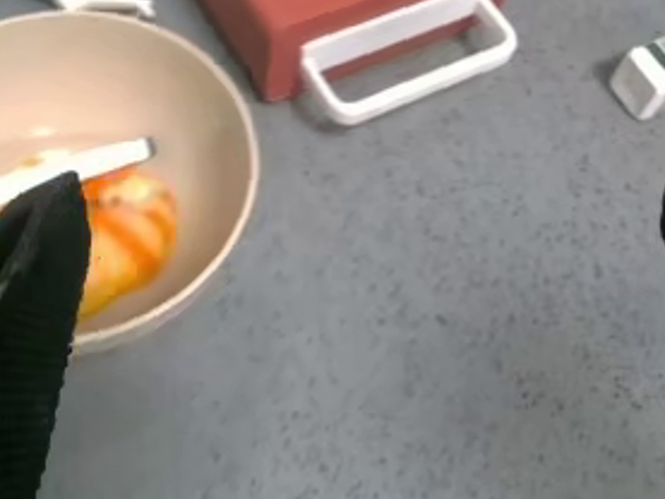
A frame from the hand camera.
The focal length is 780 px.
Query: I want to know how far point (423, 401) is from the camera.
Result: 0.458 m, roughly.
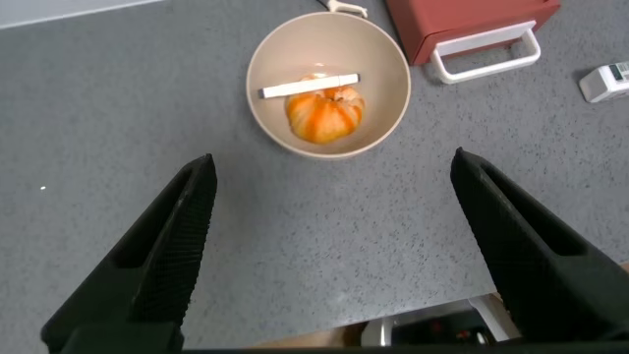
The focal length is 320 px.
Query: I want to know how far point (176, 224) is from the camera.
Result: 0.084 m, roughly.
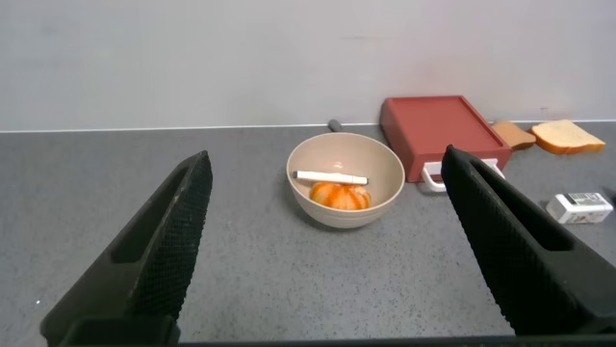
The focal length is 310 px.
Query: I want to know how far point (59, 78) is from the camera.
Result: 0.688 m, roughly.
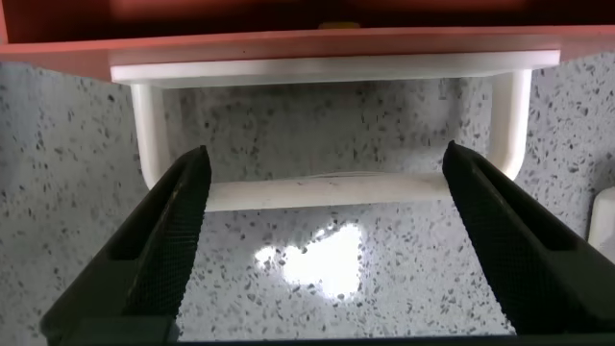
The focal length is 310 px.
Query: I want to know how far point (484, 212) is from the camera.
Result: 0.092 m, roughly.
